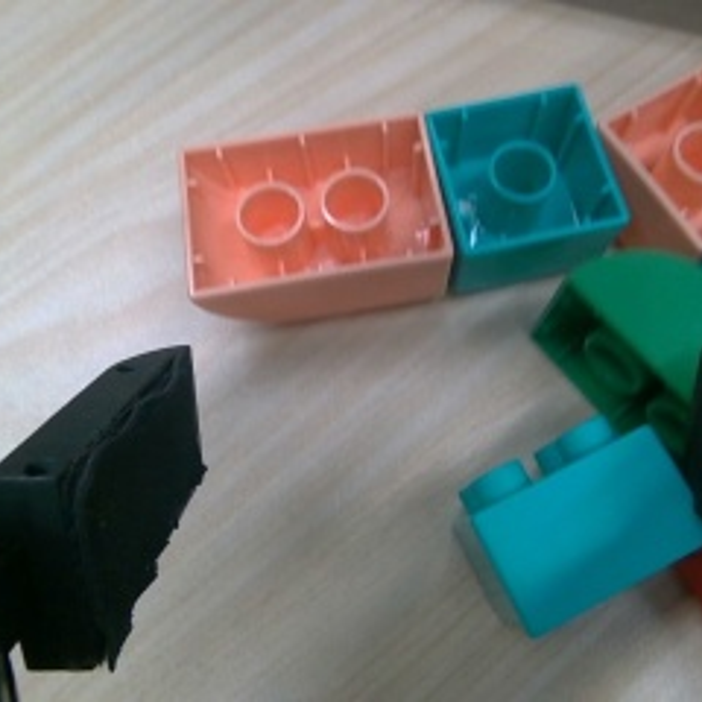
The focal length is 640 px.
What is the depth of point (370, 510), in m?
0.124
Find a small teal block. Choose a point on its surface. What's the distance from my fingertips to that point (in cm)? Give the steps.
Where the fingertips would meet: at (439, 393), depth ~ 11.4 cm
Small teal block: at (580, 530), depth ~ 9.3 cm
Forward = object depth - fingertip depth = 9.3 - 11.4 = -2.1 cm
Right of the fingertips ~ 1.9 cm
Down from the fingertips ~ 1.9 cm
Straight-line distance = sqrt(forward**2 + right**2 + down**2) = sqrt((-2.1)**2 + 1.9**2 + 1.9**2) = 3.4 cm
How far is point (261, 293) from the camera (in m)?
0.115
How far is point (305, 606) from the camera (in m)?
0.120
